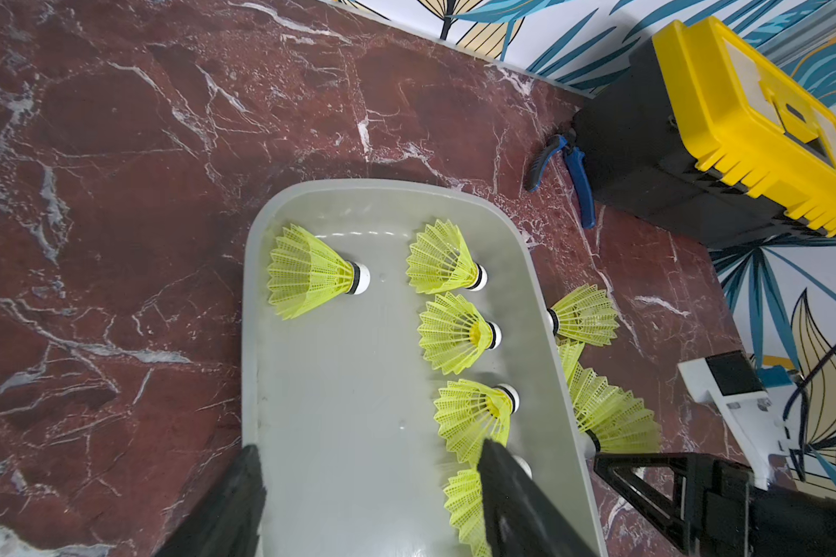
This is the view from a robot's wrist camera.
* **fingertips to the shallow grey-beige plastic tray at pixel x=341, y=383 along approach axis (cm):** 15.2
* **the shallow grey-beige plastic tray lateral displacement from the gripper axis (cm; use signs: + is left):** +2.3
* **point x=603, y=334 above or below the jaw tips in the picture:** above
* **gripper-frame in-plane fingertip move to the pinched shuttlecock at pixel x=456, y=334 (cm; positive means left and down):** (-7.5, +11.6)
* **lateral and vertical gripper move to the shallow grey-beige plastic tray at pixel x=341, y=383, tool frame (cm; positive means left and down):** (+2.3, +13.0)
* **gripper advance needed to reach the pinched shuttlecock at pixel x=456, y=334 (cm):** 19.3
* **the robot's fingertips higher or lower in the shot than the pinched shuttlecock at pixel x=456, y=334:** lower
